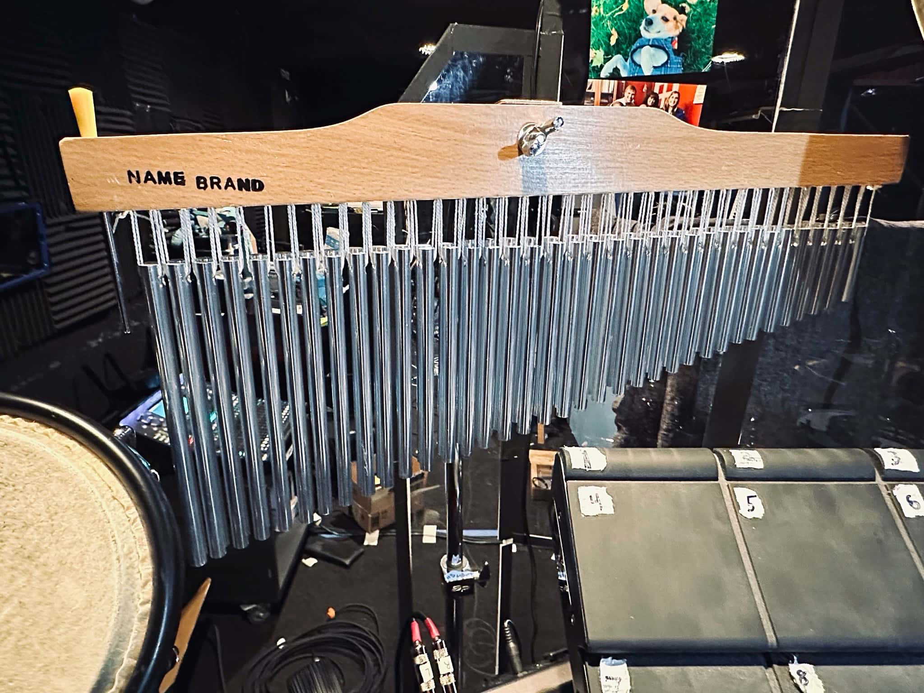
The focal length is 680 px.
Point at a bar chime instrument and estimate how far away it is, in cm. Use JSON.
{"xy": [455, 284], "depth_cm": 53.5}
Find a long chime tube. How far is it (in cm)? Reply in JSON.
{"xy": [176, 414], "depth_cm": 49.7}
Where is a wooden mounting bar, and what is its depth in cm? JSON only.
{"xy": [461, 161], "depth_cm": 48.0}
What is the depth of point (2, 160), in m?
0.58
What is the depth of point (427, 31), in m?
0.65
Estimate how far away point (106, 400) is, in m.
0.72
